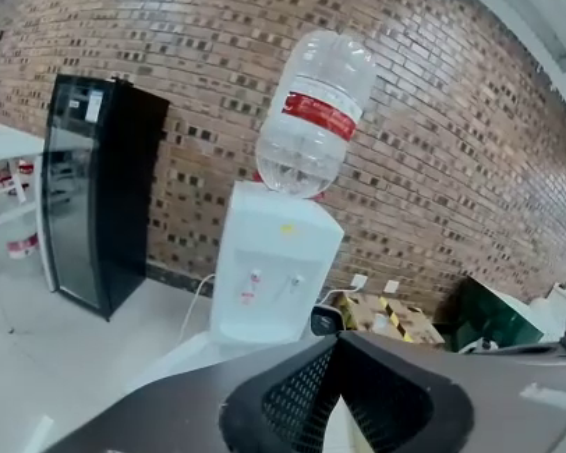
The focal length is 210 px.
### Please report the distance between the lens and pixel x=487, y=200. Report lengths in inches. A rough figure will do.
38 inches

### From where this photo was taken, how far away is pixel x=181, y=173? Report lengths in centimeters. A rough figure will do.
102 centimeters

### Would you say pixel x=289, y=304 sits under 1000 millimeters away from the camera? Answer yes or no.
yes

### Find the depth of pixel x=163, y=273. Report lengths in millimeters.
1201 millimeters

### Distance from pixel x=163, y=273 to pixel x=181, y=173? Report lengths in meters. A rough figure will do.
0.60 meters

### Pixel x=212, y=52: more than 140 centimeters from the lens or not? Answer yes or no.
no

